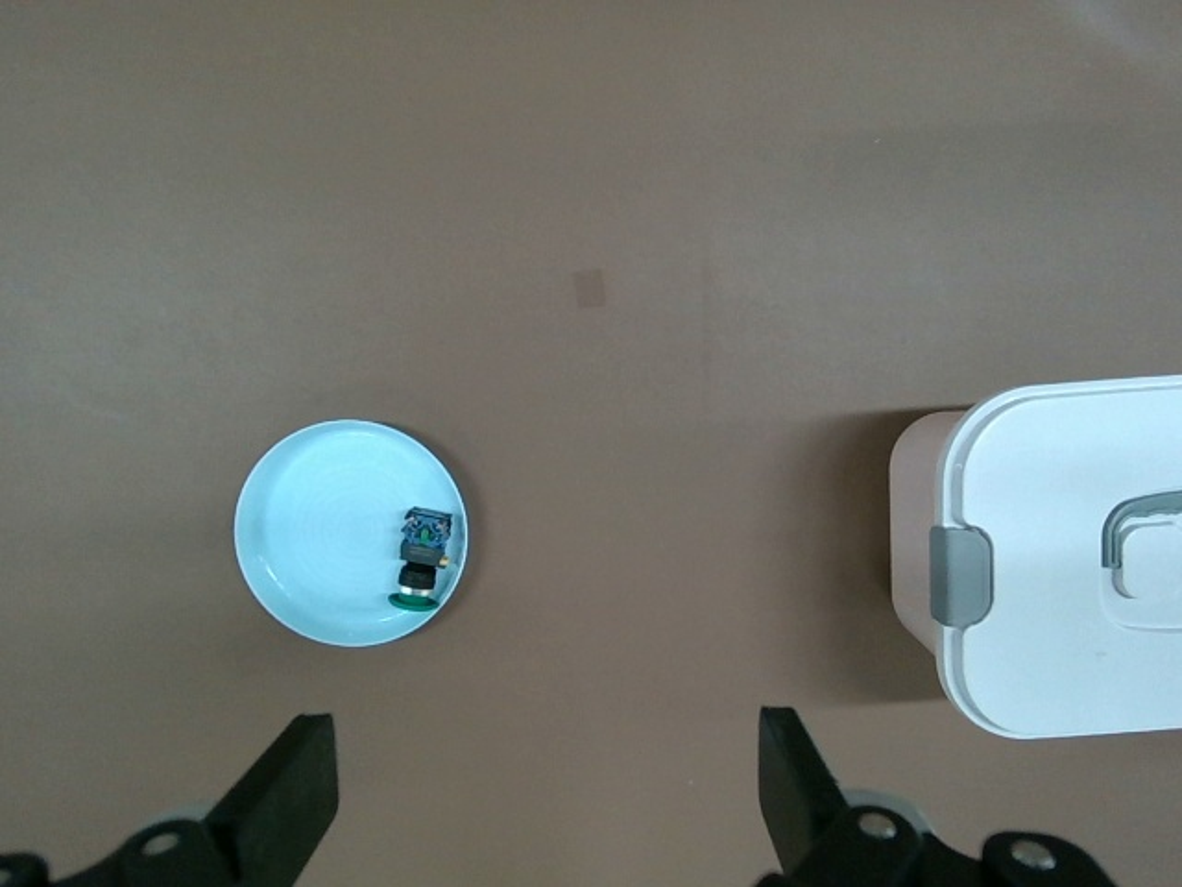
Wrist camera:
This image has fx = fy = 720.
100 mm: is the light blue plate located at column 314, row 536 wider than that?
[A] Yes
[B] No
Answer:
[A]
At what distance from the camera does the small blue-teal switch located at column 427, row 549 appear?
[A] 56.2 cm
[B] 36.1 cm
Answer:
[A]
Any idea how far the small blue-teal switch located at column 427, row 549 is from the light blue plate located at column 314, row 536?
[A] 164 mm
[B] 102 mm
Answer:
[B]
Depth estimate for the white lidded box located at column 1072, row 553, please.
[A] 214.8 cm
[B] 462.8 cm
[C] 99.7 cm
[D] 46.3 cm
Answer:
[D]
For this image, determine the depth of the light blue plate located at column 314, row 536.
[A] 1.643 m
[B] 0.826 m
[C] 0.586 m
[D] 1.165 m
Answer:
[C]
